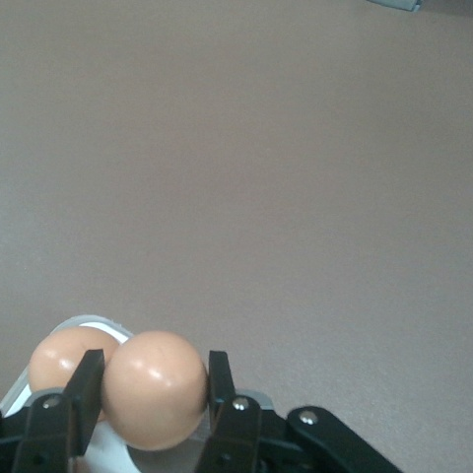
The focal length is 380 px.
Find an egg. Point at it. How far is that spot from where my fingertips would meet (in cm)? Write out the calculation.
Where the fingertips would meet: pixel (158, 376), depth ≈ 16.4 cm
Egg: pixel (156, 376), depth ≈ 13.7 cm
Forward = object depth − fingertip depth = 13.7 − 16.4 = -2.7 cm
Right of the fingertips ≈ 0.1 cm
Down from the fingertips ≈ -1.0 cm
Total distance = √(forward² + right² + down²) = √((-2.7)² + 0.1² + (-1.0)²) = 2.9 cm
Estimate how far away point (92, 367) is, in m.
0.14
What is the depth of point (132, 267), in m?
0.25
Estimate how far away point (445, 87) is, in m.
0.30
